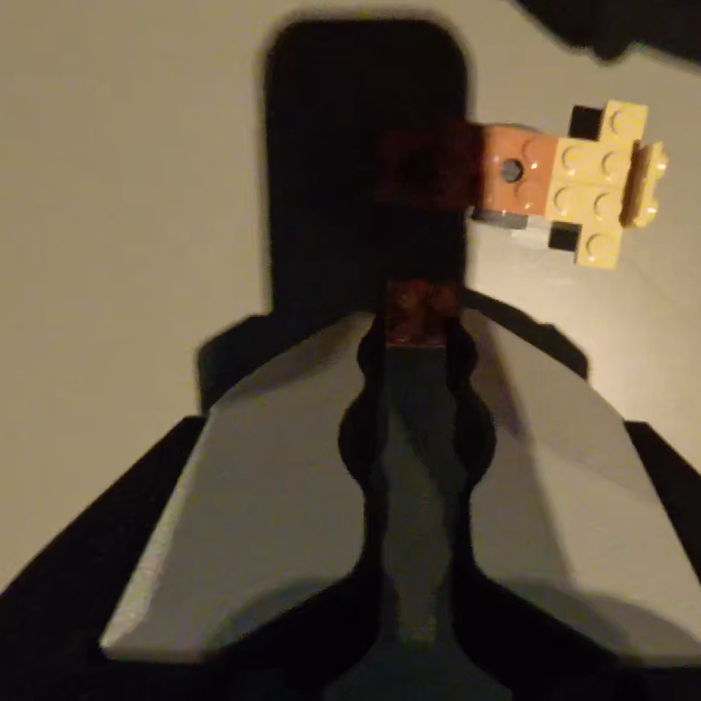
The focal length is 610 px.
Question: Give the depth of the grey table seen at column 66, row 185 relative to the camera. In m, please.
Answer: 0.160

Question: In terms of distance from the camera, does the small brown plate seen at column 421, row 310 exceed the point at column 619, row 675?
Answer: yes

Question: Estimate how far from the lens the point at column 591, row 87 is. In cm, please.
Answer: 13.6

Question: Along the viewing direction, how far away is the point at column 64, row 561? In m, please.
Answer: 0.075

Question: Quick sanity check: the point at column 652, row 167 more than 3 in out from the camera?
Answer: yes

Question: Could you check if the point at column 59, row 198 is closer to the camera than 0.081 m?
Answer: no

